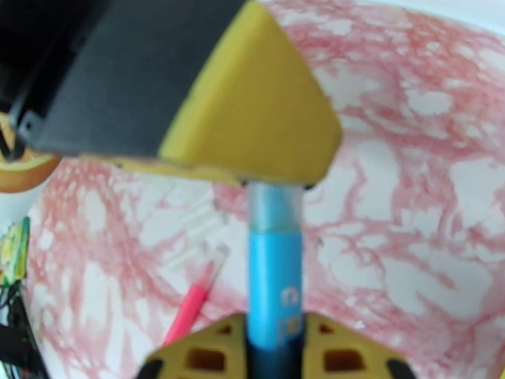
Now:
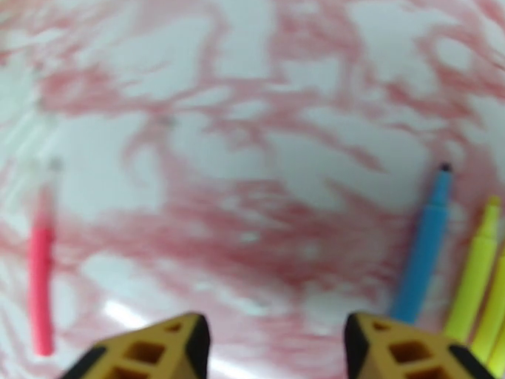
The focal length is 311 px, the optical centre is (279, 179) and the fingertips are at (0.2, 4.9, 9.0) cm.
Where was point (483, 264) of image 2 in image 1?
out of view
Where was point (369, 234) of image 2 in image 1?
[440, 333]
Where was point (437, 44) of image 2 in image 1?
out of view
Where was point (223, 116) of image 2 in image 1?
[356, 243]
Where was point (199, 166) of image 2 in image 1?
[334, 273]
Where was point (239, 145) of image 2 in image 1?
[364, 264]
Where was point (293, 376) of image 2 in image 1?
out of view
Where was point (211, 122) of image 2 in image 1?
[347, 246]
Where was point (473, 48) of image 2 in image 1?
out of view
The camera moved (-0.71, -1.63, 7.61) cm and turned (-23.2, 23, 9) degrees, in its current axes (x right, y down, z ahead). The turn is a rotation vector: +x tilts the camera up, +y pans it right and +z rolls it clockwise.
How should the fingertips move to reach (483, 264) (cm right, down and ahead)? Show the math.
Same point in image 1: out of view, so can't triangulate
Depth ≈ 13.8 cm
Right of the camera ≈ 11.5 cm
Down from the camera ≈ 4.8 cm
Offset = (right, down, depth) - fingertips = (11.5, 4.8, 13.8) - (0.2, 4.9, 9.0) = (11.3, -0.1, 4.8) cm
Is that point where the fingertips would close? no
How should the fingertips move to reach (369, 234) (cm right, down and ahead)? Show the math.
Same point in image 1: (440, 333)
Lens distortion: too large to triangulate
Depth ≈ 15.2 cm
Right of the camera ≈ 4.6 cm
Down from the camera ≈ 2.8 cm
Offset = (right, down, depth) - fingertips = (4.6, 2.8, 15.2) - (0.2, 4.9, 9.0) = (4.4, -2.1, 6.2) cm
Is that point where the fingertips would close? no
